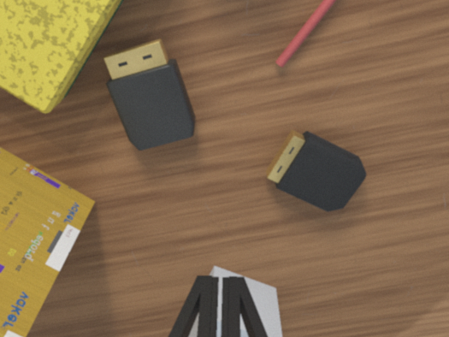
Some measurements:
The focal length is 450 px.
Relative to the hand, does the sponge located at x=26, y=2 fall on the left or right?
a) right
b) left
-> b) left
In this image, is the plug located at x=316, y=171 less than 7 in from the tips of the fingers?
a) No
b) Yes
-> b) Yes
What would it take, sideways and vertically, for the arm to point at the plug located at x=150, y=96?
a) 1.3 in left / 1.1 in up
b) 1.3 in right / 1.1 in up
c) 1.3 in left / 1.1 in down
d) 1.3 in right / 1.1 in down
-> a) 1.3 in left / 1.1 in up
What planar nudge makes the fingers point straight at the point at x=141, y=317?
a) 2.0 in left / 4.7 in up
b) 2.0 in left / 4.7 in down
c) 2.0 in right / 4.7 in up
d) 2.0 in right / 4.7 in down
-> b) 2.0 in left / 4.7 in down
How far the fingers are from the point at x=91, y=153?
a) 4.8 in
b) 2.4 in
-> a) 4.8 in
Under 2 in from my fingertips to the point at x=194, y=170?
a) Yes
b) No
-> b) No
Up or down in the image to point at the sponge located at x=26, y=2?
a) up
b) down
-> a) up
